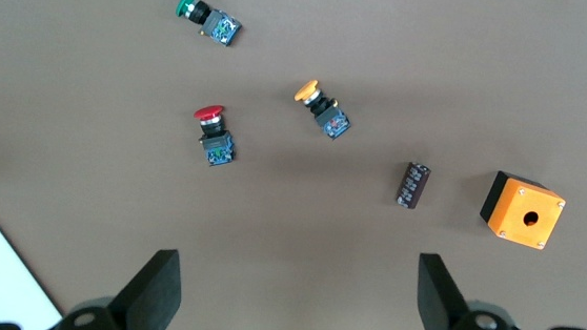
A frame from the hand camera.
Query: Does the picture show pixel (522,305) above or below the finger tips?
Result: below
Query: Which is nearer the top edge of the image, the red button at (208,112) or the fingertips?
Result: the red button at (208,112)
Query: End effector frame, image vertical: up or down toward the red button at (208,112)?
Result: up
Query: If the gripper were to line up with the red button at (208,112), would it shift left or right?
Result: left
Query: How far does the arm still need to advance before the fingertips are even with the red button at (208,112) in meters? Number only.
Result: 0.386
